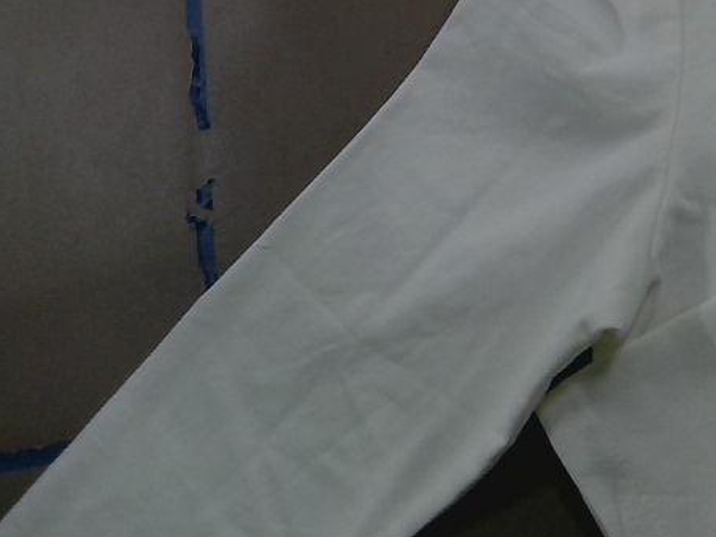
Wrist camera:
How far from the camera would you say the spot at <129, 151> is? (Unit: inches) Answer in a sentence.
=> It's about 15 inches away.
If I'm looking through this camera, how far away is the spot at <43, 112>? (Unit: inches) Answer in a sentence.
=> The depth is 17 inches.
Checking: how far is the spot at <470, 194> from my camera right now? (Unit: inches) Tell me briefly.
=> Estimated at 12 inches.
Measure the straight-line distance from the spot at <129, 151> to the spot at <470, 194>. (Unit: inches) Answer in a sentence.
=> My estimate is 8 inches.
